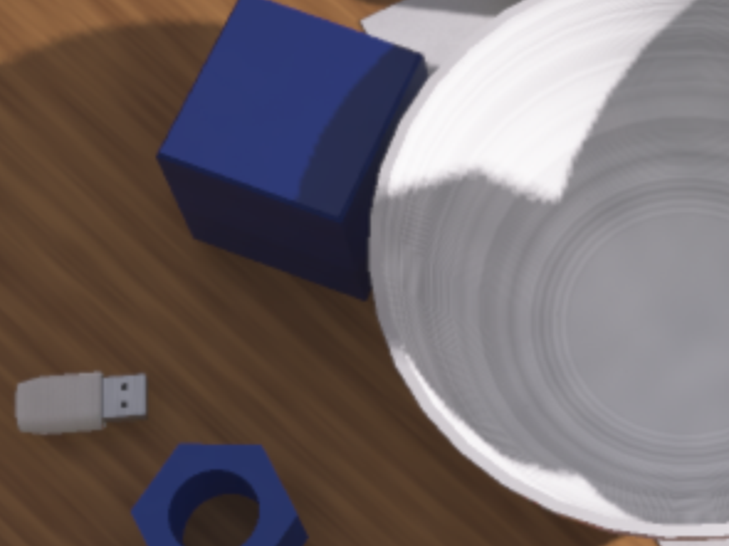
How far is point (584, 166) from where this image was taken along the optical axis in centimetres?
67.0

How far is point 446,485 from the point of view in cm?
65.1

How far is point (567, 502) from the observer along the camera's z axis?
1.967 ft

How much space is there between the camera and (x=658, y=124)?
2.193 ft

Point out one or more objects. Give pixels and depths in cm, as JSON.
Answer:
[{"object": "bowl", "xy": [688, 248], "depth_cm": 66.6}, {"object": "nut", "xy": [198, 485], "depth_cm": 64.7}]
